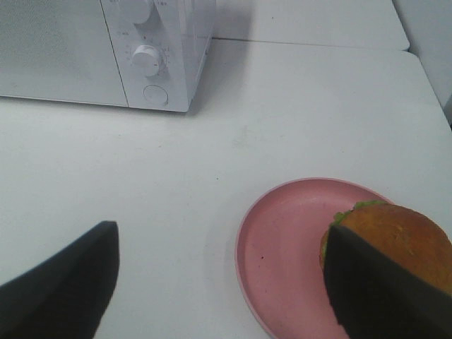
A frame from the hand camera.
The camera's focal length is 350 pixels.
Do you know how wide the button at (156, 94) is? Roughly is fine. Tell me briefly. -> About 35 mm.
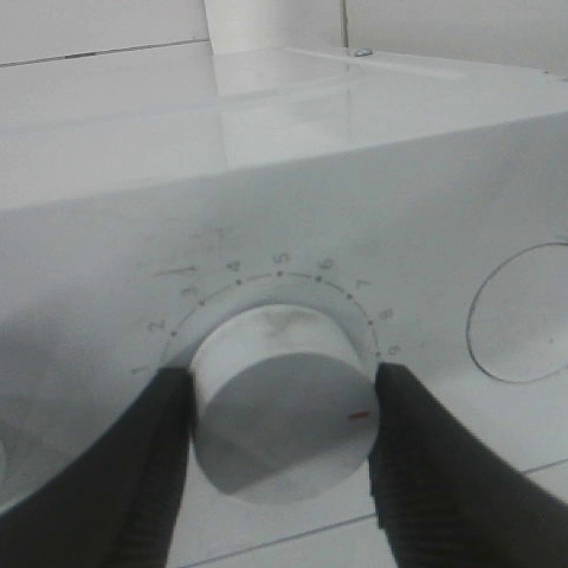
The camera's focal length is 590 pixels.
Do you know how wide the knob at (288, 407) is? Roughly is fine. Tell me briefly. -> About 33 mm.
